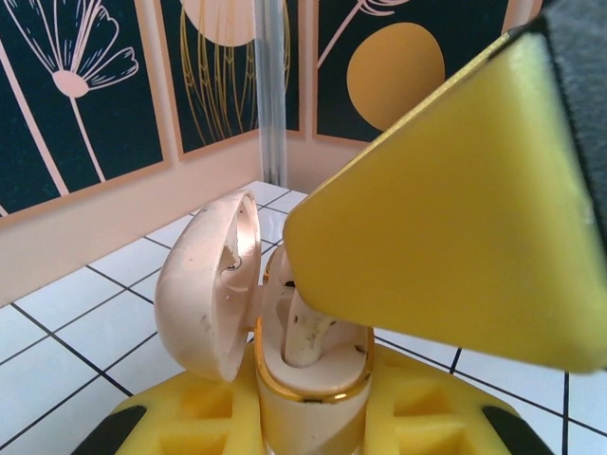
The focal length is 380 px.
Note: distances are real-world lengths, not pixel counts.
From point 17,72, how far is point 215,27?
12.79 inches

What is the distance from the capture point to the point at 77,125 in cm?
48.9

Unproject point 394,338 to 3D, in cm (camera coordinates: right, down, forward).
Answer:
(10.4, 12.4, 42.3)

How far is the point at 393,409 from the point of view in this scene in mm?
63

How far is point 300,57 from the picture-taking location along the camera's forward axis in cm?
72.6

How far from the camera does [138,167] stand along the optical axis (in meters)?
0.583

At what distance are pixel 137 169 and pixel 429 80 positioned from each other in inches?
19.49

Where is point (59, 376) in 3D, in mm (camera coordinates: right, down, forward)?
(-246, 150, 377)

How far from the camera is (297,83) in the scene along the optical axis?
753 millimetres

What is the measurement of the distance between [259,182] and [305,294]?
78.4 centimetres

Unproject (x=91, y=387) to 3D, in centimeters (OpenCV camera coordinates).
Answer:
(-20.8, 15.6, 36.7)

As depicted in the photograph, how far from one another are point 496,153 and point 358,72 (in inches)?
27.83

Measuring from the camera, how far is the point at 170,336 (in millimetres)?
60

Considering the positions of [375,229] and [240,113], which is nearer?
[375,229]

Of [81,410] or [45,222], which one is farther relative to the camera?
[45,222]

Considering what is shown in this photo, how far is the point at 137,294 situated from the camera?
1.614 feet

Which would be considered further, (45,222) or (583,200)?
(45,222)

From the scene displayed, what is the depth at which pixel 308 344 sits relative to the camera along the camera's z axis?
0.205ft

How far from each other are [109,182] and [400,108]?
1.625 feet

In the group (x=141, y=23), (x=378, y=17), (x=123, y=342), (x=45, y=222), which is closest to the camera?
(x=123, y=342)

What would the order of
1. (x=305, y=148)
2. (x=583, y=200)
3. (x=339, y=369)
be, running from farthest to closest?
(x=305, y=148) → (x=339, y=369) → (x=583, y=200)

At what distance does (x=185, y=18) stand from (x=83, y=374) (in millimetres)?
522

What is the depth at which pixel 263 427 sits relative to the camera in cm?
6.9
